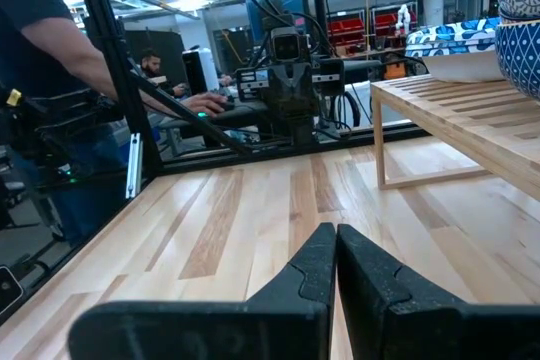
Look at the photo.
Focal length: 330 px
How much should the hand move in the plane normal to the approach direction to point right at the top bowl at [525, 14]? 12.4 cm to the right, 8.3 cm up
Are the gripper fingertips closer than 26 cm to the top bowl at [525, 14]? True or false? true
